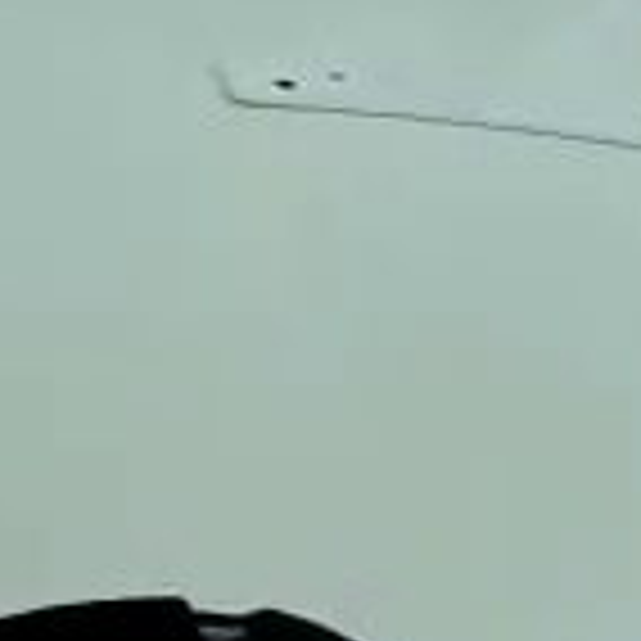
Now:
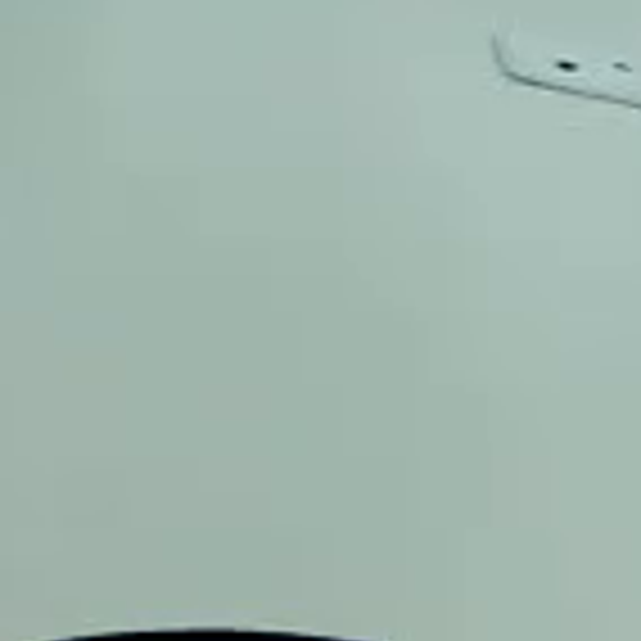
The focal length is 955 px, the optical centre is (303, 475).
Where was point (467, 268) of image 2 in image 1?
[219, 284]
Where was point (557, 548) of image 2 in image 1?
[335, 518]
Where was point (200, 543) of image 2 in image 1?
[23, 563]
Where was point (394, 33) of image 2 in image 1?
[127, 69]
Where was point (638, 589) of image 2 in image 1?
[412, 542]
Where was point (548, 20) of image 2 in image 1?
[268, 37]
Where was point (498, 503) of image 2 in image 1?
[277, 488]
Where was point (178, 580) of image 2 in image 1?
[10, 597]
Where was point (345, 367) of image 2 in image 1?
[122, 389]
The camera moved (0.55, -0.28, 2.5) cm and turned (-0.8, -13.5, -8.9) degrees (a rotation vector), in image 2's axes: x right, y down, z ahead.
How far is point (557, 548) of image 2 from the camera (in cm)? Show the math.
Match in image 1: (335, 518)
Lens distortion: too large to triangulate
Depth by eye ≈ 19.4 cm
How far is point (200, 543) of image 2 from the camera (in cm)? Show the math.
Match in image 1: (23, 563)
Lens distortion: too large to triangulate
Depth by eye ≈ 18.4 cm
